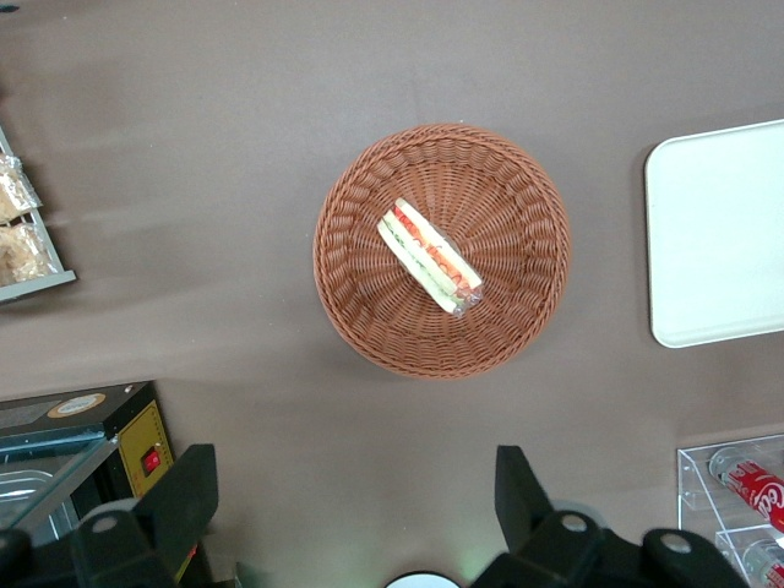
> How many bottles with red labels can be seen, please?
Two bottles.
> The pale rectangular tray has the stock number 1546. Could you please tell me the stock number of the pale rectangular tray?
The tray's stock number is 1546.
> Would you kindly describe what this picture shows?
A wrapped sandwich lies in a round wicker basket on a grey surface, with a pale tray, bottles in a clear holder, wrapped food on a rack and a black and yellow device around it.
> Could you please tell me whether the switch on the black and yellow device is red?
Yes, it is red.
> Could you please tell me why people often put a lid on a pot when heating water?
A lid keeps heat and steam in, so the water boils sooner.
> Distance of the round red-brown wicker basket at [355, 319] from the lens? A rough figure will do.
58 cm
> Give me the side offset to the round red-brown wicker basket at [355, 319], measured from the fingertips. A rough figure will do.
3 cm to the left
